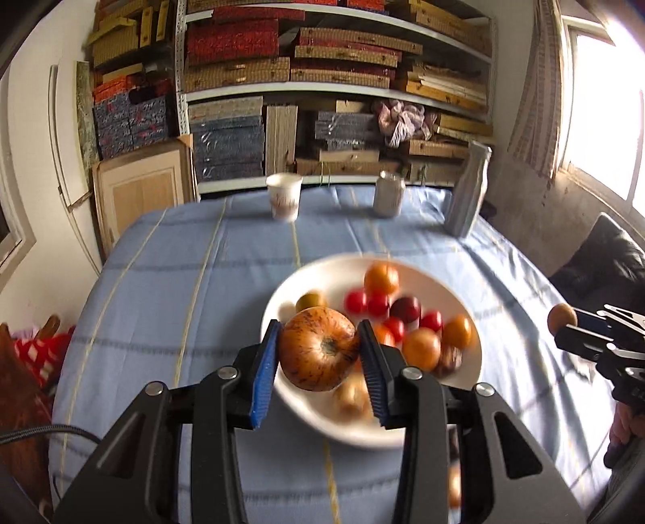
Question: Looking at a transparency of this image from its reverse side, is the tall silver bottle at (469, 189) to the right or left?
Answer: Left

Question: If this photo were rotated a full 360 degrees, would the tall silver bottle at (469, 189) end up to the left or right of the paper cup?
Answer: Right

